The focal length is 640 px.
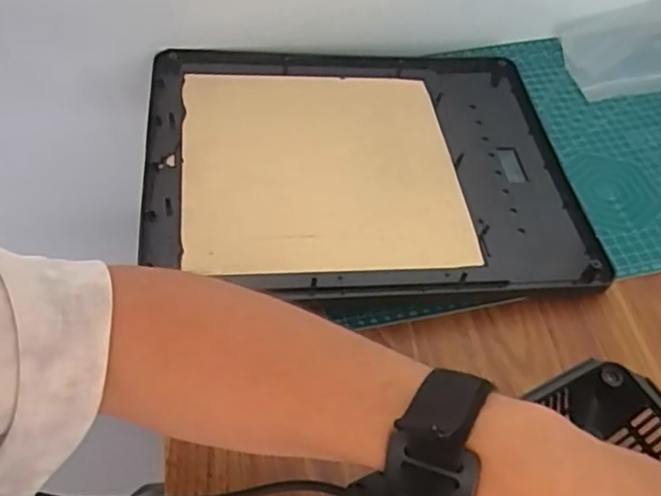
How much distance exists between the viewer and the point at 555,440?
248 mm

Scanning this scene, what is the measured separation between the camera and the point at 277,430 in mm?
273

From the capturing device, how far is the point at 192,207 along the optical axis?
486 mm

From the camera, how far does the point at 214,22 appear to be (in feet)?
1.855

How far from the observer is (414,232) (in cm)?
49.5

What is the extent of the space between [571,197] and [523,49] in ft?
0.695

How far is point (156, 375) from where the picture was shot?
278 millimetres

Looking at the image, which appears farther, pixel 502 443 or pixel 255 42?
pixel 255 42

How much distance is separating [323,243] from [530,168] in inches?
8.39

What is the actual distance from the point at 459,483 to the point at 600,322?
28.1 cm

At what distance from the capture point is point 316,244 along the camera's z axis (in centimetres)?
48.0

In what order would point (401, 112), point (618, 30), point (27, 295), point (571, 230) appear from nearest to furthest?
point (27, 295) → point (571, 230) → point (401, 112) → point (618, 30)

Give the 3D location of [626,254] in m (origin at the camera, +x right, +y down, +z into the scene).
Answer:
(0.237, 0.005, 0.513)

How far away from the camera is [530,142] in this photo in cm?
58.3

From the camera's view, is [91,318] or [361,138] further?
[361,138]

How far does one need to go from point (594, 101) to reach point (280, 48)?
0.309m

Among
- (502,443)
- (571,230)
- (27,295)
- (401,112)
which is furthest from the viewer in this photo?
(401,112)

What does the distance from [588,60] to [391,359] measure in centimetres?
50.8

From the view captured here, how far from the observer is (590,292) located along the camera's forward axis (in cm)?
48.4

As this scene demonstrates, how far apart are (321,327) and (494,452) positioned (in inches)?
3.58

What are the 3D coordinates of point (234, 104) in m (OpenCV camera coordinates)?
(-0.086, -0.128, 0.573)

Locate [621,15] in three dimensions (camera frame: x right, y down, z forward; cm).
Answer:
(31.0, -24.8, 68.4)

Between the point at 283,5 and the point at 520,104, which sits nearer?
the point at 283,5
